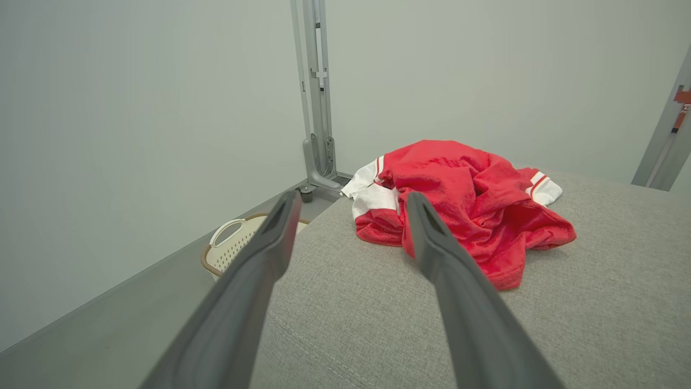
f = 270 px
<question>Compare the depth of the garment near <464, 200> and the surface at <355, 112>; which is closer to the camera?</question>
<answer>The garment near <464, 200>, by the look of it.</answer>
